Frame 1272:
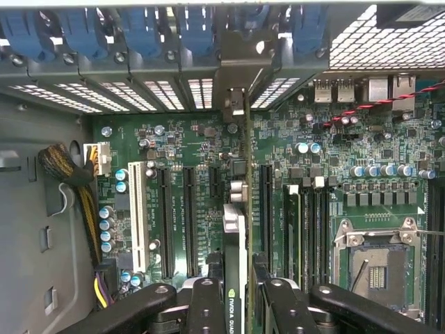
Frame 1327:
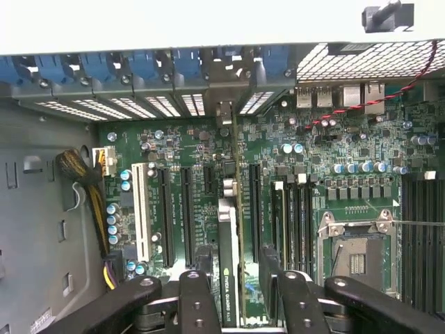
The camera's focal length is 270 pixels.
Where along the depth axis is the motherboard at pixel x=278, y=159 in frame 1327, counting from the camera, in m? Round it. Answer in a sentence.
The motherboard at pixel x=278, y=159 in frame 1327 sits about 0.25 m away.
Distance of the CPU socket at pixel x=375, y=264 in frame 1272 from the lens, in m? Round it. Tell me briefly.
About 0.23 m from the camera.
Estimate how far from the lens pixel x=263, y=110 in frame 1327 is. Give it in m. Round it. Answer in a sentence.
It's roughly 0.23 m from the lens.
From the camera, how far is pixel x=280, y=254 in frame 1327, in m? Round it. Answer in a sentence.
It's about 0.25 m away.
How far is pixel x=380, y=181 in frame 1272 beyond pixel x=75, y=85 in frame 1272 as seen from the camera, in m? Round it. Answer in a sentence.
Pixel x=380, y=181 in frame 1272 sits 0.10 m further back.
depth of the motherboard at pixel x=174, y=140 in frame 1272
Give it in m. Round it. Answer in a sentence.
It's 0.22 m away.
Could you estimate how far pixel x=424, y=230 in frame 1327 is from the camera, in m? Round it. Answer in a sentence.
Pixel x=424, y=230 in frame 1327 sits about 0.26 m away.
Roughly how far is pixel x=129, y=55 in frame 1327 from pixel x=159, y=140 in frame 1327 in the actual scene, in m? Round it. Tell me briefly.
About 0.12 m.
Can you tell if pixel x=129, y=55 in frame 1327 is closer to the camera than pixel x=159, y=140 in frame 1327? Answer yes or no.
Yes.
